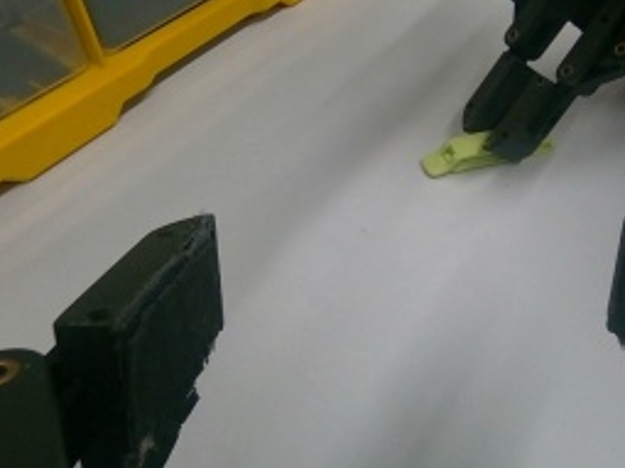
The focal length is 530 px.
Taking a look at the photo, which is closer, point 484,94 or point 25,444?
point 25,444

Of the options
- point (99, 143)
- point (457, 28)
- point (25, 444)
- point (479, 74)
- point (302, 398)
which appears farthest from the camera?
point (457, 28)

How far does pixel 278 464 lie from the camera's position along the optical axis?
0.172m

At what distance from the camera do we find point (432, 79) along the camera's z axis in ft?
0.948

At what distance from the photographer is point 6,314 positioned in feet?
0.696

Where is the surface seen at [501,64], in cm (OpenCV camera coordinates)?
(8.9, -8.0, 23.8)

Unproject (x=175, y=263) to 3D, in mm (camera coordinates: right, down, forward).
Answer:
(-20, 4, 83)

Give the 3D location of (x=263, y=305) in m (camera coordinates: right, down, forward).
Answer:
(-0.018, 0.027, 0.208)

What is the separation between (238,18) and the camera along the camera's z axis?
31.5cm

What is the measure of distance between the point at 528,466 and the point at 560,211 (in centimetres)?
11.3

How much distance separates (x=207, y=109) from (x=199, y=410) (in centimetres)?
15.9

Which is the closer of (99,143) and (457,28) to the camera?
(99,143)

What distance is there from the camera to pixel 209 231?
0.095m

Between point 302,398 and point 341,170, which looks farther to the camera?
point 341,170

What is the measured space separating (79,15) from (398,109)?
0.509 feet

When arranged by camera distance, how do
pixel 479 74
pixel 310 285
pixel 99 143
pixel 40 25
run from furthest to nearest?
pixel 479 74, pixel 99 143, pixel 40 25, pixel 310 285

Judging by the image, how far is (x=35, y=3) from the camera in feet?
0.755

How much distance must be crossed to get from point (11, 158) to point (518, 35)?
0.762ft

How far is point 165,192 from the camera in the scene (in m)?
0.247

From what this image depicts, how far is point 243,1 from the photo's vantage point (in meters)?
0.310

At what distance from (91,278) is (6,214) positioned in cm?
5.7

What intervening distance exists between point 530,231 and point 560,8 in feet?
0.328

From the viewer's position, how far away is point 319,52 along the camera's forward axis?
0.309 m
